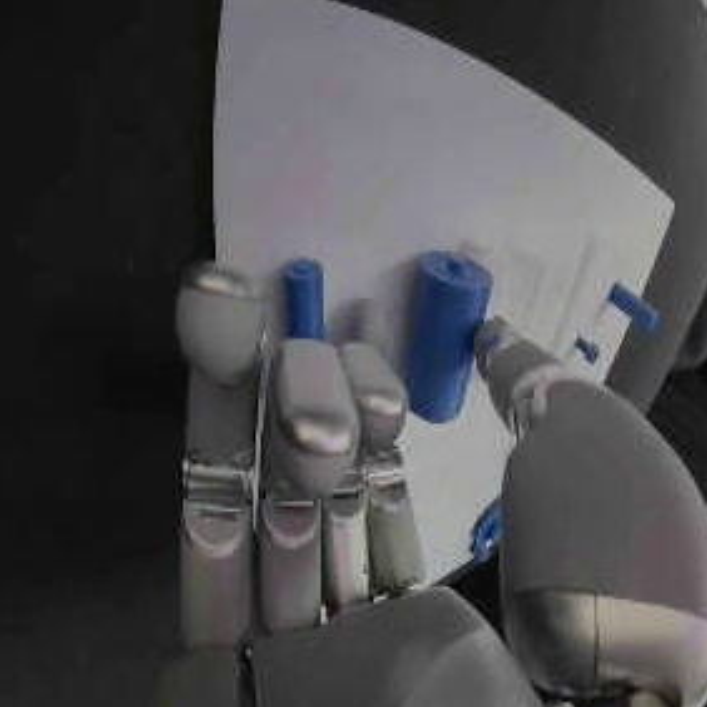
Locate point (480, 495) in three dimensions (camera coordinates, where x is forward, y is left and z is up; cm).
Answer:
(28.5, -11.6, -10.5)

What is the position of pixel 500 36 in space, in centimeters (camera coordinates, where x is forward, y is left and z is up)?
(11.4, -5.6, 11.3)

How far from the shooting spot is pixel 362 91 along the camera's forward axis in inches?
4.20

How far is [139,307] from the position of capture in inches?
4.44

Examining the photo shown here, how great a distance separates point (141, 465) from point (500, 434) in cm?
24.2

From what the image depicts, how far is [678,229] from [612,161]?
21.3 cm

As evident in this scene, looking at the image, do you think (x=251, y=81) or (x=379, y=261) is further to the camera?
(x=379, y=261)

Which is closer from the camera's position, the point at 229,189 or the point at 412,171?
the point at 229,189

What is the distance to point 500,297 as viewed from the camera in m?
0.177

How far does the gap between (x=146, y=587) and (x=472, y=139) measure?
0.845 feet

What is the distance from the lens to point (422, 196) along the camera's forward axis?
0.439 ft

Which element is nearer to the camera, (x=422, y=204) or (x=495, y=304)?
(x=422, y=204)

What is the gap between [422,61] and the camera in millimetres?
108

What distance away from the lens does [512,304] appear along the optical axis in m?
0.184

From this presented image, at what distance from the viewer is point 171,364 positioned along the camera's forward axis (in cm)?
12.7

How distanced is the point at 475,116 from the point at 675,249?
35.5cm

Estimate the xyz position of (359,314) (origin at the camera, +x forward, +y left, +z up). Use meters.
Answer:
(0.148, -0.003, 0.014)

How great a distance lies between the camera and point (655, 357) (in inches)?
16.02

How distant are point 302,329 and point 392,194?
5.5 centimetres

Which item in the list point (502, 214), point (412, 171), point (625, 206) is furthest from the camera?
point (625, 206)

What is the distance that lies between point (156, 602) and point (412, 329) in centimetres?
20.5

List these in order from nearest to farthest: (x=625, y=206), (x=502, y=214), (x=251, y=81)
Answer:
(x=251, y=81) < (x=502, y=214) < (x=625, y=206)

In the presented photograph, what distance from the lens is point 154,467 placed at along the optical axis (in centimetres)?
14.1
